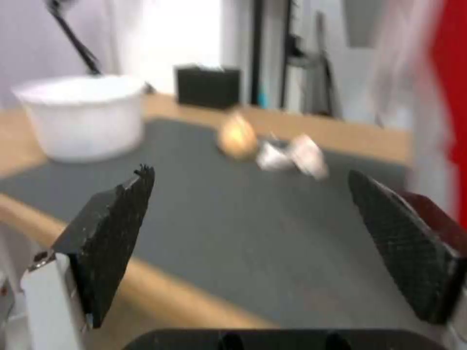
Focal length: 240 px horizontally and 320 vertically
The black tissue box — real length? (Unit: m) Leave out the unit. 0.216
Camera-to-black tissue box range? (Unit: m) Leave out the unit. 0.777
